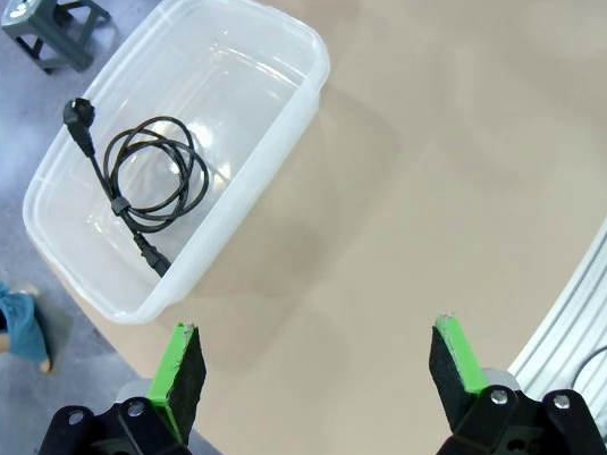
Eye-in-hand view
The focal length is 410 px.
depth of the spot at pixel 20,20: 121.6cm
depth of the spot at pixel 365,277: 43.2cm
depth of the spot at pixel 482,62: 44.6cm
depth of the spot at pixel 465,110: 44.1cm
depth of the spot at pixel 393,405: 40.7cm
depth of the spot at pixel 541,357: 51.6cm
